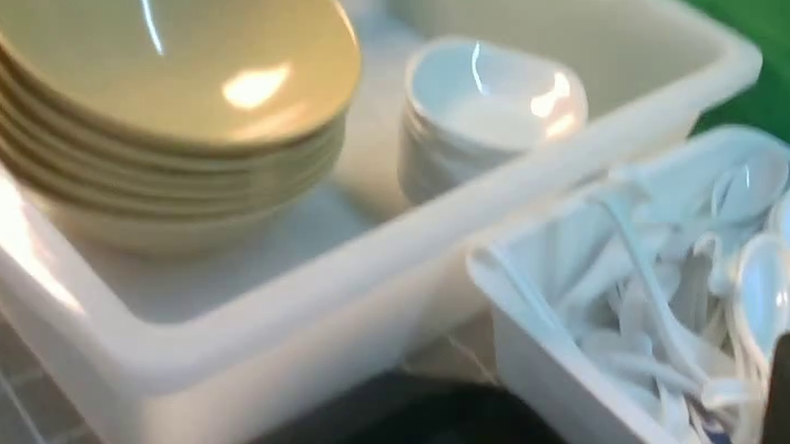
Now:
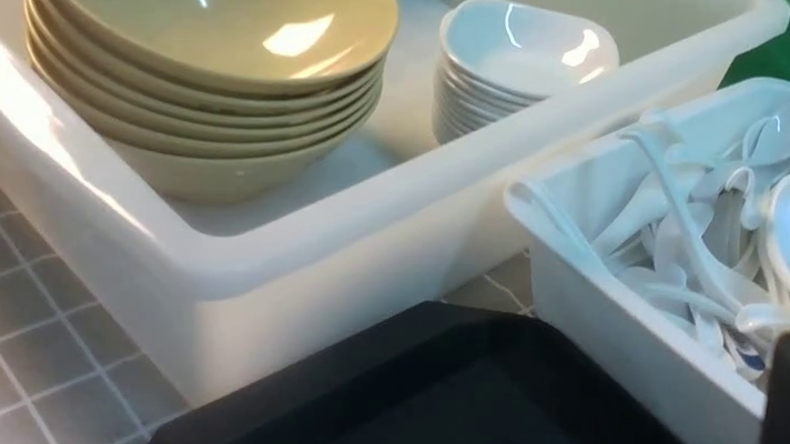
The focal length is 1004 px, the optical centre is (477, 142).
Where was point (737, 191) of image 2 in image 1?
[704, 257]
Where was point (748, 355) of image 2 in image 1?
[713, 433]
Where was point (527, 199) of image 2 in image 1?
[490, 265]
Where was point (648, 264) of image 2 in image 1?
[614, 326]
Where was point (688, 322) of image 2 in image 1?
[653, 396]
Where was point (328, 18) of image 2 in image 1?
[288, 65]
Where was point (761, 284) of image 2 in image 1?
[728, 353]
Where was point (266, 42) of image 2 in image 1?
[223, 92]
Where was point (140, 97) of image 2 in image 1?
[87, 162]
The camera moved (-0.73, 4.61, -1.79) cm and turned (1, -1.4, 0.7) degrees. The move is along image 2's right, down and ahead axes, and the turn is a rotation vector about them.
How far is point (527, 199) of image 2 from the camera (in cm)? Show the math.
Same point in image 1: (490, 265)
Lens distortion: small
Without the rotation = (490, 265) rotated by (-1, 1.4, -0.7) degrees = (516, 283)
Disparity in y = 283 - 199 = 84 px
Pixels from centre = 283 - 142 = 141 px
Depth = (focal length * move down - pixels from centre * move ahead) / disparity = (1004 * 4.61 - 141 * (-1.79)) / 84 = (4628.44 - (-252.39)) / 84 = 4880.83 / 84 = 58.1 cm
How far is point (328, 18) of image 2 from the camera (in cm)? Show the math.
Same point in image 1: (288, 65)
Lens distortion: small
Without the rotation = (288, 65) rotated by (-1, 1.4, -0.7) degrees = (313, 85)
Disparity in y = 85 - 18 = 67 px
Pixels from centre = 85 - 142 = -57 px
Depth = (focal length * move down - pixels from centre * move ahead) / disparity = (1004 * 4.61 - (-57) * (-1.79)) / 67 = (4628.44 - 102.03) / 67 = 4526.41 / 67 = 67.6 cm
